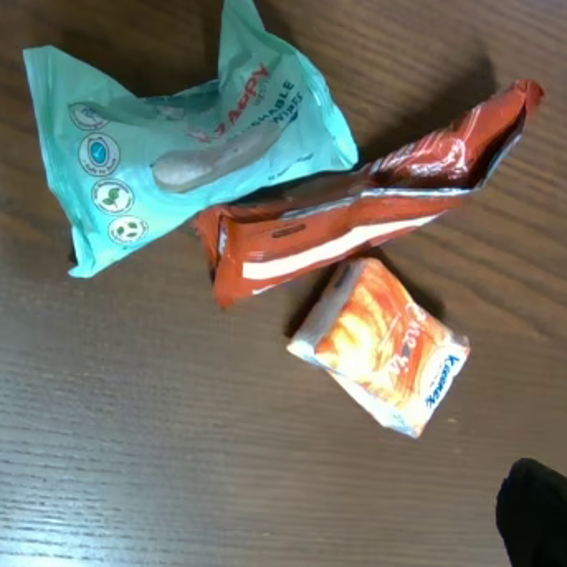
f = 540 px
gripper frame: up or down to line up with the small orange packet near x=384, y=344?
down
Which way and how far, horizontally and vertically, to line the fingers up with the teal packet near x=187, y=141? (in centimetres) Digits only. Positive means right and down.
(-1.8, -3.9)
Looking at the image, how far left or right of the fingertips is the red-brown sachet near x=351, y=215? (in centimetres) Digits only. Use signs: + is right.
+4.6
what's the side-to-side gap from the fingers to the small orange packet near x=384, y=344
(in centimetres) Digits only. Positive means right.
+6.1
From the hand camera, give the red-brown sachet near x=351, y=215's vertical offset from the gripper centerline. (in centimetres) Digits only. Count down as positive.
-0.6
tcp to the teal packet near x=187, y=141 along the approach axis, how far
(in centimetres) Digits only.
12.2
